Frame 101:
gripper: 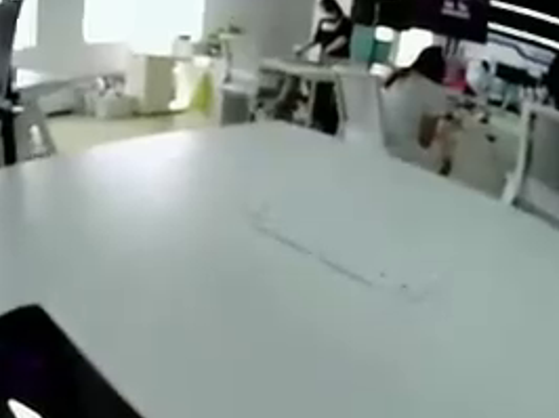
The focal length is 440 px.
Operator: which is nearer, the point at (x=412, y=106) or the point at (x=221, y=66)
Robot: the point at (x=412, y=106)
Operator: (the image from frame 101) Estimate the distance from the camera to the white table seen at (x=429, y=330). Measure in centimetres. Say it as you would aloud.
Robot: forty-five centimetres
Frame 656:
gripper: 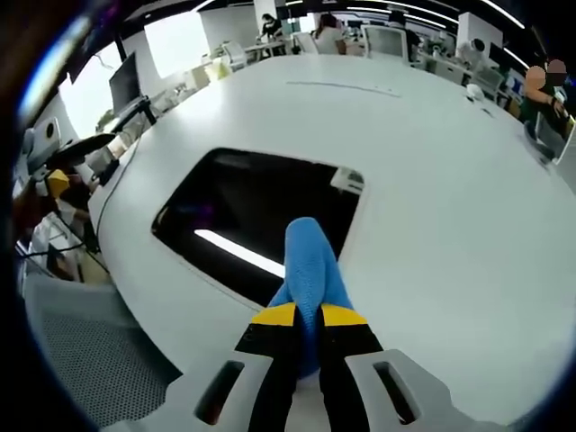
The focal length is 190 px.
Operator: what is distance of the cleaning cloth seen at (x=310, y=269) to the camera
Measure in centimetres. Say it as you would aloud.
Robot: twelve centimetres
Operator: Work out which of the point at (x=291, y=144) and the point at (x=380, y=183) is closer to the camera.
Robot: the point at (x=380, y=183)
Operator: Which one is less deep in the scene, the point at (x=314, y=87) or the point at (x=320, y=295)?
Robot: the point at (x=320, y=295)
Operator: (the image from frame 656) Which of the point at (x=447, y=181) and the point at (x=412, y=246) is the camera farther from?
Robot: the point at (x=447, y=181)
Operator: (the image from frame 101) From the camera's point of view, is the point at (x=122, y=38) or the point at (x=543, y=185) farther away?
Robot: the point at (x=122, y=38)
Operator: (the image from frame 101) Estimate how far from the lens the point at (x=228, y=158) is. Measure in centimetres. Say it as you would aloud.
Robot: ninety-two centimetres
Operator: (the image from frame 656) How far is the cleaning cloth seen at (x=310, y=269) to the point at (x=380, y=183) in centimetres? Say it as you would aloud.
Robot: thirteen centimetres
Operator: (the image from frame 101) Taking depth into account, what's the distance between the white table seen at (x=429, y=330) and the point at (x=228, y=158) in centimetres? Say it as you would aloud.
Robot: fifty-nine centimetres
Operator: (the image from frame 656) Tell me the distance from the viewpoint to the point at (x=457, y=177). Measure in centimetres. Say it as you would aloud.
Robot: eighteen centimetres
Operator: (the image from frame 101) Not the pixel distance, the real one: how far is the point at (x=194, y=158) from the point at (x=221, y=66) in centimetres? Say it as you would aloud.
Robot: three hundred twenty-five centimetres
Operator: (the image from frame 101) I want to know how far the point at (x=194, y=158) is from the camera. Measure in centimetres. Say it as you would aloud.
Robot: eighty-nine centimetres
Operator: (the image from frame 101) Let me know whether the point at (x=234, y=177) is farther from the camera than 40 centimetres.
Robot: yep
